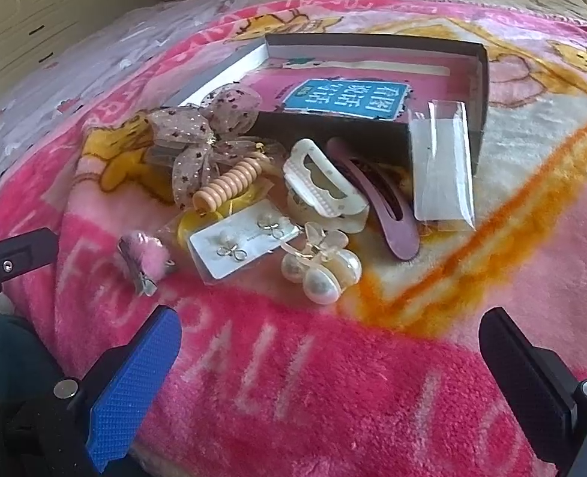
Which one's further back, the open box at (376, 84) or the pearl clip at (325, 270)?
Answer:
I think the open box.
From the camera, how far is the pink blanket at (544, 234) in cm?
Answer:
Maybe 20.3 cm.
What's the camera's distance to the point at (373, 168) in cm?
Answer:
Estimated at 25.3 cm.
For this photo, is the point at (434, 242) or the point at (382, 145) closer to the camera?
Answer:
The nearer one is the point at (434, 242).
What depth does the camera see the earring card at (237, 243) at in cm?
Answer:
The camera is 23.6 cm from the earring card at (237, 243).
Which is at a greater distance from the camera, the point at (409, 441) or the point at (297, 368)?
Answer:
The point at (297, 368) is the more distant one.
